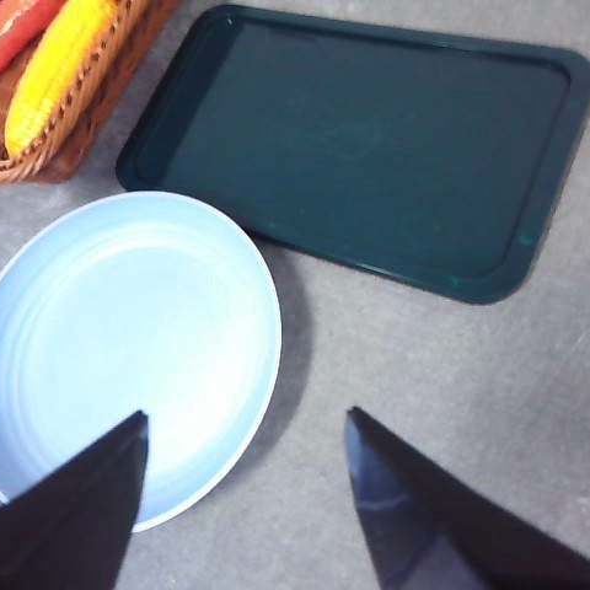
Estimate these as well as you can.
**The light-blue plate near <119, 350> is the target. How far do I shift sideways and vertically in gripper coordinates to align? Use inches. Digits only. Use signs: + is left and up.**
+3.0, -3.2

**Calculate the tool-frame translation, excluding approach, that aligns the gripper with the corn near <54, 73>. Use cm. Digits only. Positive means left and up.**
+12.1, +7.5

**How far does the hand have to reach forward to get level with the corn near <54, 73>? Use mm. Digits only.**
274

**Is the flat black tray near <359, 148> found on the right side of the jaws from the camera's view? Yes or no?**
Yes.

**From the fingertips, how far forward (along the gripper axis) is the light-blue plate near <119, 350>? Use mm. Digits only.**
197

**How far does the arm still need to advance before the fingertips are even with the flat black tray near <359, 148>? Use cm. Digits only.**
23.9

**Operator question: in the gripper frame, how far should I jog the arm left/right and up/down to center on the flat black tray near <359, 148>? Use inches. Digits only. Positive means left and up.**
-2.7, +1.3

